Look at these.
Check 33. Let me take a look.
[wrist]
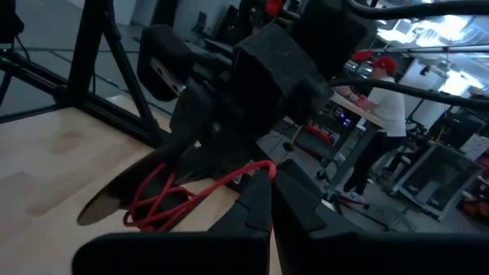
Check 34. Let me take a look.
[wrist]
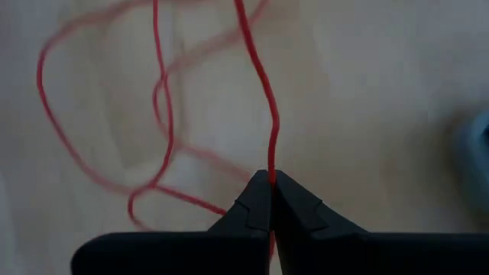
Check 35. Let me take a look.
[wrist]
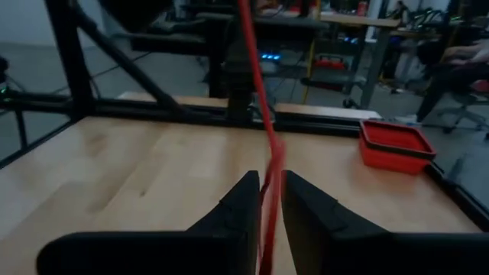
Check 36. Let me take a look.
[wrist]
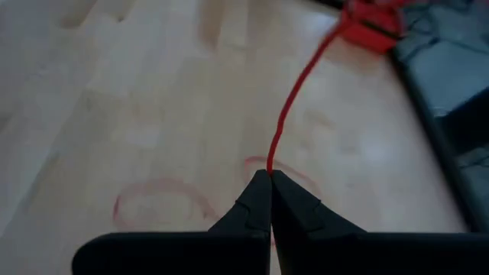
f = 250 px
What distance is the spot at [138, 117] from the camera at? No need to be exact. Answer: 0.26 m.
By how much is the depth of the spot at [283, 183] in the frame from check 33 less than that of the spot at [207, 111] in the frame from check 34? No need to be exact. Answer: 0.06 m.
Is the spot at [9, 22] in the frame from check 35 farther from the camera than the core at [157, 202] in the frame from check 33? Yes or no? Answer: Yes.
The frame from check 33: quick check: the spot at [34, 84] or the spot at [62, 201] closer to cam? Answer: The spot at [62, 201].
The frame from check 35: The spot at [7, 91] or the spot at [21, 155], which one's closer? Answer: The spot at [21, 155].
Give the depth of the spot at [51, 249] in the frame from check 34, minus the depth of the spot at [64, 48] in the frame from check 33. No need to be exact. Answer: -2.48 m.
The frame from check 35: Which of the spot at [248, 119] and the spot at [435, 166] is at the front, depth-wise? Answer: The spot at [435, 166].
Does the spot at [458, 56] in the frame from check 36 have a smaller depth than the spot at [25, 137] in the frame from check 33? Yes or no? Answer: No.
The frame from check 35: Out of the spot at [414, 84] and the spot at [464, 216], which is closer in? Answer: The spot at [464, 216].
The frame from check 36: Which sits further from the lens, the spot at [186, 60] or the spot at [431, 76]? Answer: The spot at [431, 76].
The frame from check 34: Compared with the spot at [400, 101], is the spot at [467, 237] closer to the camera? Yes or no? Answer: Yes.
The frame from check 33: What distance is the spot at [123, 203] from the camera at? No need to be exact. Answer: 0.14 m.
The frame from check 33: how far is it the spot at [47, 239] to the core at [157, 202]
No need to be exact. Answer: 0.28 m.
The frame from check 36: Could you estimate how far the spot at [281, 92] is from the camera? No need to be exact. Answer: 0.35 m.
